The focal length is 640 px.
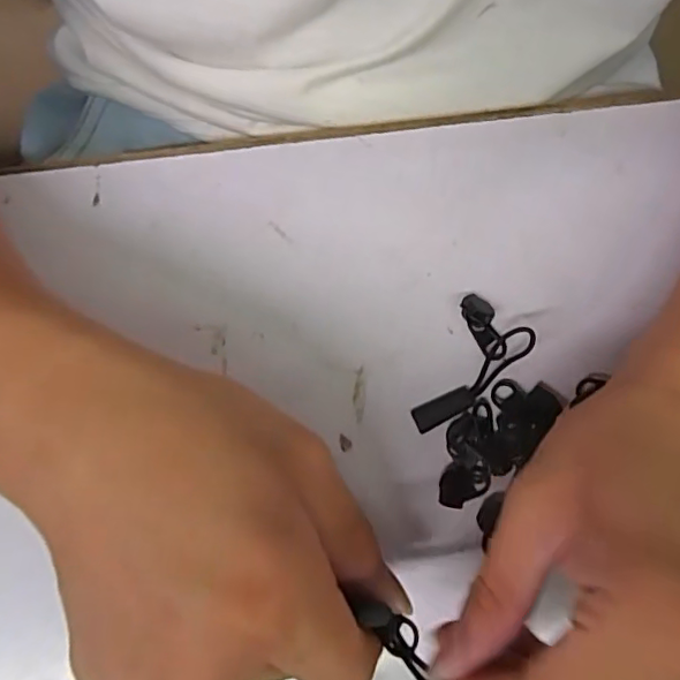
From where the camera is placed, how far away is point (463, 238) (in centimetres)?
25.8

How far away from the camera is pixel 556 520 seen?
0.17 meters

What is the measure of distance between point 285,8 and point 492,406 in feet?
0.63

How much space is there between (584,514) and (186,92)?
266mm

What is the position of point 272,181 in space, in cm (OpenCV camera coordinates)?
(-2.7, -6.7, 26.8)

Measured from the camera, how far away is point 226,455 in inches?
6.78

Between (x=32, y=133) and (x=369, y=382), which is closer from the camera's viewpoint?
(x=369, y=382)

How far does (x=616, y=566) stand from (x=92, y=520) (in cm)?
12.9

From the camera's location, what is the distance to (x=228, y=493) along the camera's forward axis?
0.545 feet

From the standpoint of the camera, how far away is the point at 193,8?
11.16 inches

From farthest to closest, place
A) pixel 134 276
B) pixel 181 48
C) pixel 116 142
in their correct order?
pixel 116 142
pixel 181 48
pixel 134 276

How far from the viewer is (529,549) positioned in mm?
174

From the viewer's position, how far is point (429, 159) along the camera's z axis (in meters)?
0.26

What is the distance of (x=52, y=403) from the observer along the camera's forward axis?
183 millimetres

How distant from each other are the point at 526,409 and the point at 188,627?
5.63 inches

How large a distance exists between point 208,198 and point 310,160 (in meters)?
0.04

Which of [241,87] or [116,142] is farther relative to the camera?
[116,142]

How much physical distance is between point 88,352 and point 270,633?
0.294 ft

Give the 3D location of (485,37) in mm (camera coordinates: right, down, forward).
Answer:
(69, -143, 285)

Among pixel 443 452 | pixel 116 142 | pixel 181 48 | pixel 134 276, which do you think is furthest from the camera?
pixel 116 142

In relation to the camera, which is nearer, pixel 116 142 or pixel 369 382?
pixel 369 382

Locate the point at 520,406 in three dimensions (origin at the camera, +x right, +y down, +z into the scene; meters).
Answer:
(0.071, 0.026, 0.245)

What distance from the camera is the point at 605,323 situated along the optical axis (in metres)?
0.25
